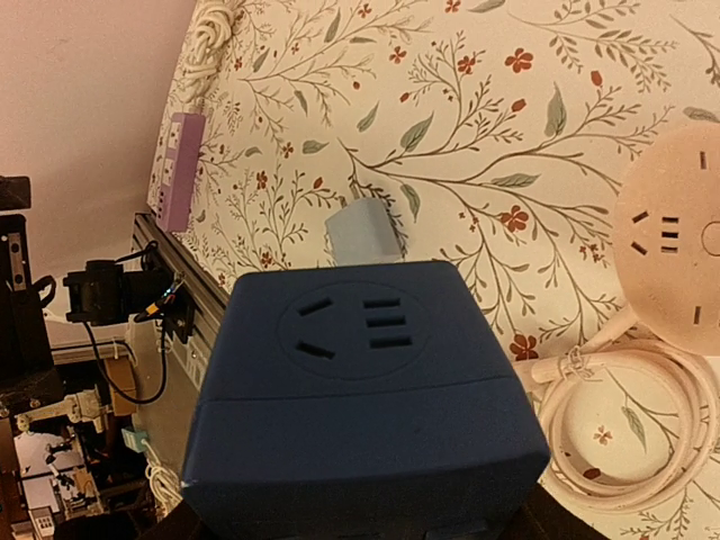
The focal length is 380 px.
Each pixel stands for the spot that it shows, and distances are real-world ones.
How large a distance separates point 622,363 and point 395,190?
0.579 feet

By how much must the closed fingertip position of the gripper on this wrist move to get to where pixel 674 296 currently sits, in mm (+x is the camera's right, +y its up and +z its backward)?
(132, 41, -33)

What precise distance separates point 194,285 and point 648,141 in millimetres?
493

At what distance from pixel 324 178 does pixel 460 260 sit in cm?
13.4

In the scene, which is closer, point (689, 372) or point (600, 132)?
point (689, 372)

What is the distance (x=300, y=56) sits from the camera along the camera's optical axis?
1.042 feet

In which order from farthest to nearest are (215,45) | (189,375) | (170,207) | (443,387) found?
(189,375) → (170,207) → (215,45) → (443,387)

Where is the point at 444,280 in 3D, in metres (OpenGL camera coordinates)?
(0.020, -0.003, -0.089)

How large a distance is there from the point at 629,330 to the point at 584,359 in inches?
1.34

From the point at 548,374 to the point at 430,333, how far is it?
129 millimetres

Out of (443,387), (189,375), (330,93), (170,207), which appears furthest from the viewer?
(189,375)

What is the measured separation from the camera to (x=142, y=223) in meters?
0.62

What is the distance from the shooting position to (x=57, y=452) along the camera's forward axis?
2.31 m

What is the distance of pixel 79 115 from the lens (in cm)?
48.1

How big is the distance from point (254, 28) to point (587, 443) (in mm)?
490

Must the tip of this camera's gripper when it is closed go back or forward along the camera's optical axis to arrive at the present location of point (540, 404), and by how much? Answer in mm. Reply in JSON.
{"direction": "forward", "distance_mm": 86}

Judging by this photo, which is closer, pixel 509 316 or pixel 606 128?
pixel 606 128

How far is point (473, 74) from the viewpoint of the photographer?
0.21 m

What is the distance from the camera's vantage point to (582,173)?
176mm

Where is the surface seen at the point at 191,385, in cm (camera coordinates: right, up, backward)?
(-24.1, -16.6, -49.4)

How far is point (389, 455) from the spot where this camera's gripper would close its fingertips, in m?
0.05

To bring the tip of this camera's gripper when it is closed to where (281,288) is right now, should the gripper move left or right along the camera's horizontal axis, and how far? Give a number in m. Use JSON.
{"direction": "left", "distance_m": 0.019}

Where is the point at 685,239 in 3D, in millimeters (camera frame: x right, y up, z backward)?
(137, 12, -122)

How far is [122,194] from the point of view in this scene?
60.2 cm

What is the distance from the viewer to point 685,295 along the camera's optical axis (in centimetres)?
12.3

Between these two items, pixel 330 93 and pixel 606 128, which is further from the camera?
pixel 330 93

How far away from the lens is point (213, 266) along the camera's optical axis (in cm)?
43.1
